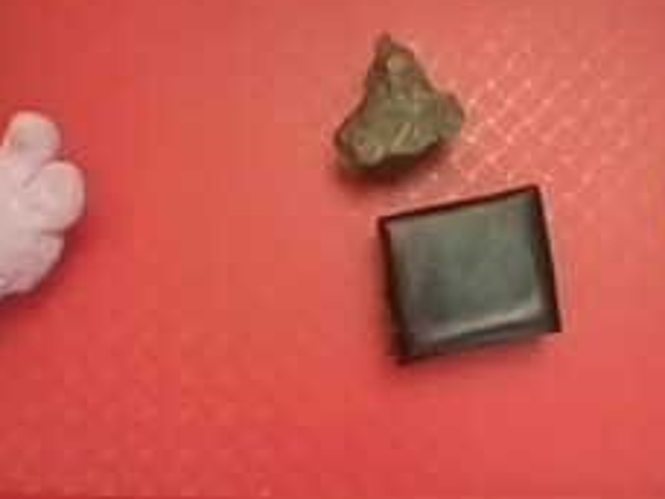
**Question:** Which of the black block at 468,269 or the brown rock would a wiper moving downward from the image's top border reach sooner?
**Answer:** the brown rock

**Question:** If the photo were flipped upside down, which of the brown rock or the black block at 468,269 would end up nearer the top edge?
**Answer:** the black block

